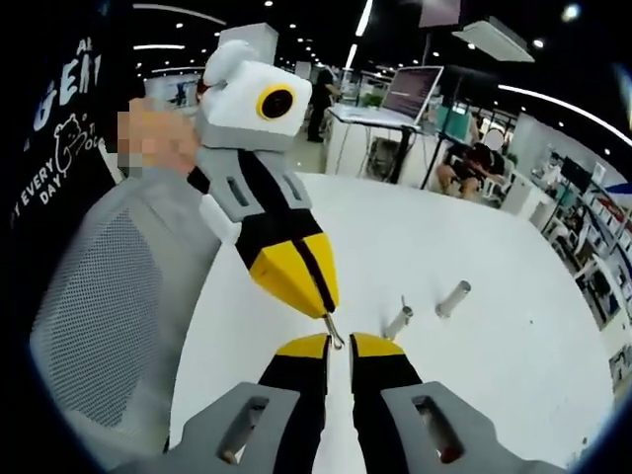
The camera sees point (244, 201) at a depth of 11.2 centimetres.
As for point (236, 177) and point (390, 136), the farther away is point (390, 136).
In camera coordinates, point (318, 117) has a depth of 320.0 centimetres.
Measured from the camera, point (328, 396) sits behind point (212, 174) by 6.4 centimetres.
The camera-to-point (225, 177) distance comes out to 11.1 centimetres.
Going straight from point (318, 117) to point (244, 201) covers 376.2 centimetres.
